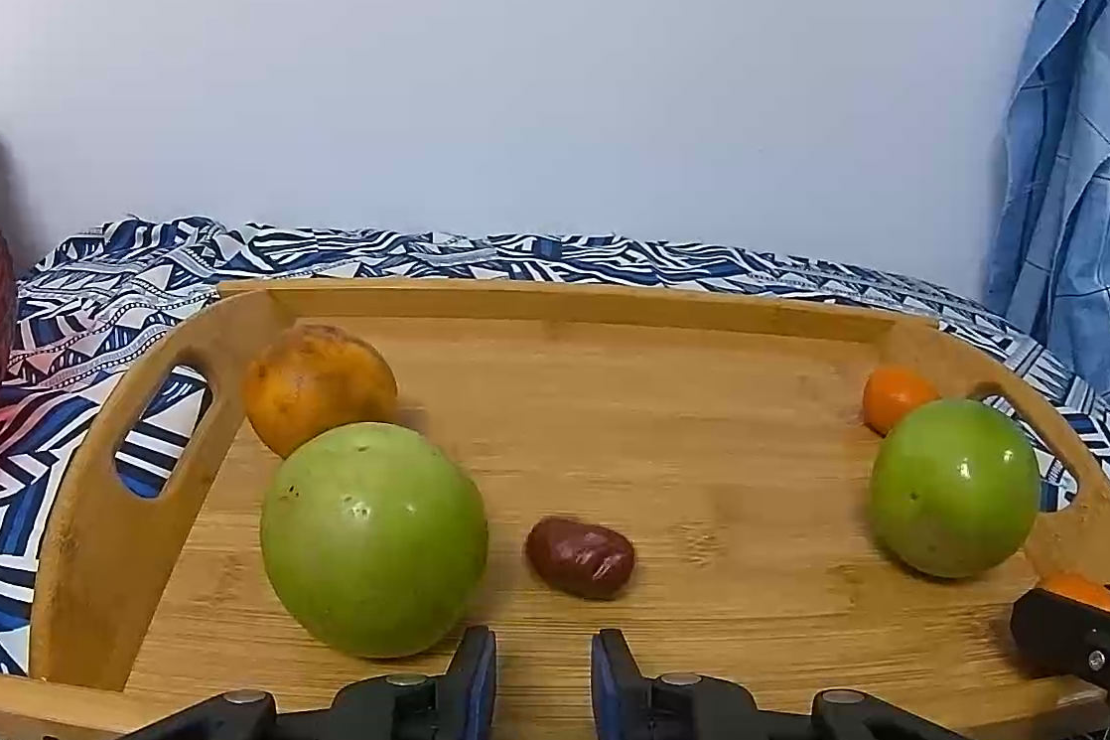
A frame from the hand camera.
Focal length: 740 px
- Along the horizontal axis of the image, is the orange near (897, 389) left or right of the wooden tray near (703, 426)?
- Right.
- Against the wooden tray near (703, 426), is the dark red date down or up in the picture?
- Down.
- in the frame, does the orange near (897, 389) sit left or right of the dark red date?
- Right.
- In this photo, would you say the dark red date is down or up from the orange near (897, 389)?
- Down.
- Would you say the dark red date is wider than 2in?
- No.
